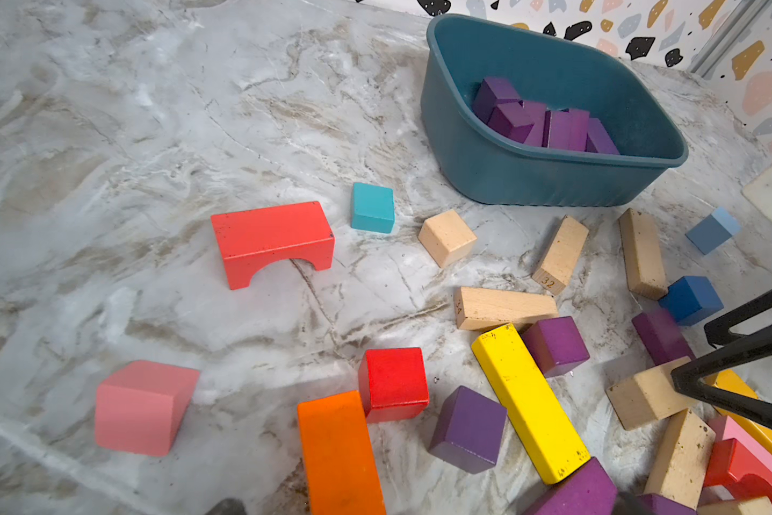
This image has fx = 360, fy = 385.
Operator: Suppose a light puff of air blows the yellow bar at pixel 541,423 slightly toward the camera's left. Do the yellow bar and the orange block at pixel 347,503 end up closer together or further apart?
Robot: closer together
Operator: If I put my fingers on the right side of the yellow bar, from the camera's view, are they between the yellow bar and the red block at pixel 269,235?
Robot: no
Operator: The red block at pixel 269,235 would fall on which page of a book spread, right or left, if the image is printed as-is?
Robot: left
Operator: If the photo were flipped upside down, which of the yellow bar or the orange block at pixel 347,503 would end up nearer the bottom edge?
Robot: the yellow bar
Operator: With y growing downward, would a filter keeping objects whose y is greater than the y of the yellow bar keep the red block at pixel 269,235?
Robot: no
